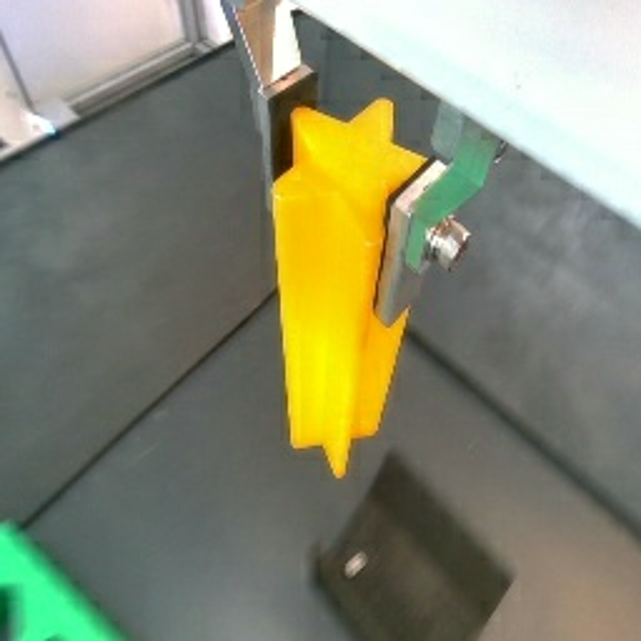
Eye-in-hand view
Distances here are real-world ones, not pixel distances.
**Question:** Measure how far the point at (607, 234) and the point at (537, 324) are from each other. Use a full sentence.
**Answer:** The segment joining the point at (607, 234) and the point at (537, 324) has a length of 8.5 cm.

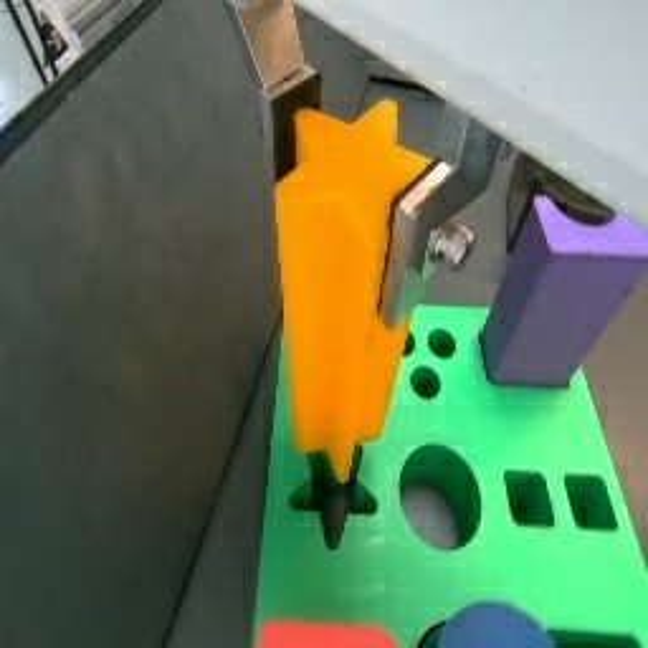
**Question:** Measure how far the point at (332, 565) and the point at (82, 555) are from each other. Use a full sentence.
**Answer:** The segment joining the point at (332, 565) and the point at (82, 555) has a length of 14.8 cm.

